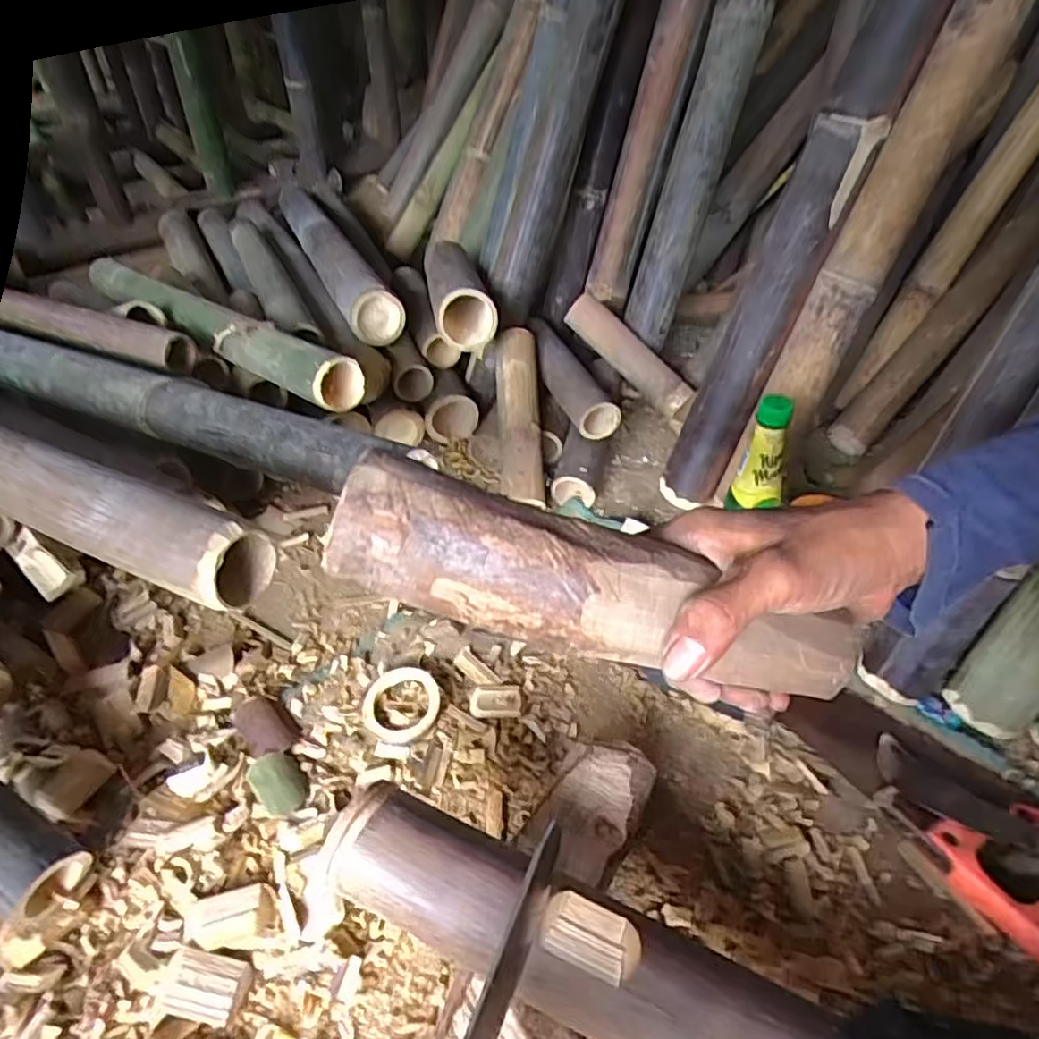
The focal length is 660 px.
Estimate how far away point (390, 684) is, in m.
0.609
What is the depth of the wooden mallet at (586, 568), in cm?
30.9
